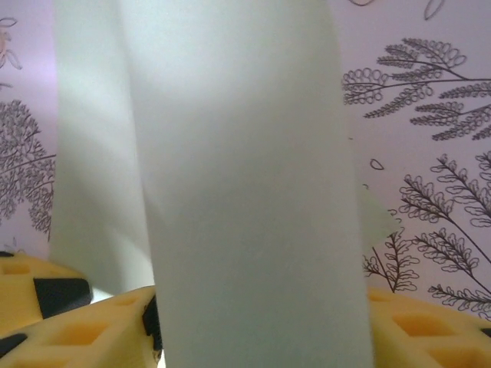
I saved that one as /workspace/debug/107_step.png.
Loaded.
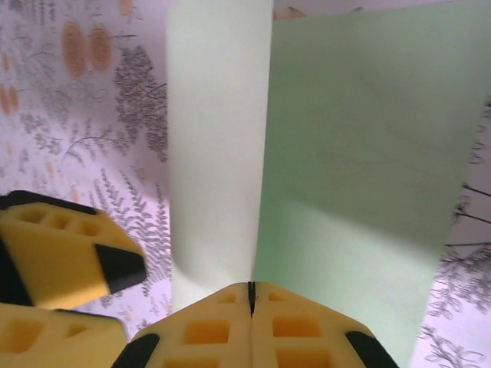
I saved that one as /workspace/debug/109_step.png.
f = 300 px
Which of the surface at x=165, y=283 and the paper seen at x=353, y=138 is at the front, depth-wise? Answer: The paper seen at x=353, y=138
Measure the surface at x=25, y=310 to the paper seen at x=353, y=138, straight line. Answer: Roughly 12.2 cm
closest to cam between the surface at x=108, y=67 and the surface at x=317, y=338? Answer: The surface at x=317, y=338
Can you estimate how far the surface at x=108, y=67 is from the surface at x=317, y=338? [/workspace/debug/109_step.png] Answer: Roughly 20.8 cm
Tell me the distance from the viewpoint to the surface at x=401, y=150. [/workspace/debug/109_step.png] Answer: Roughly 9.8 cm
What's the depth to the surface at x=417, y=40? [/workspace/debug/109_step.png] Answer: Roughly 8.9 cm
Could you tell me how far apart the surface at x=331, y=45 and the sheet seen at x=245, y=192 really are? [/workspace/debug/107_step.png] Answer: Roughly 5.1 cm
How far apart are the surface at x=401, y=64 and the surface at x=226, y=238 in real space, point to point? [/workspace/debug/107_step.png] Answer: Roughly 6.6 cm
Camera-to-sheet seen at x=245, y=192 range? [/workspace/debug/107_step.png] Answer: Roughly 6.7 cm
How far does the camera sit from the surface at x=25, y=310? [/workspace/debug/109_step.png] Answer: Roughly 9.3 cm
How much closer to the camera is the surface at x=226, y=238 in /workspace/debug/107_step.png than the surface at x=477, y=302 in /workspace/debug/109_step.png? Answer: 2.7 cm
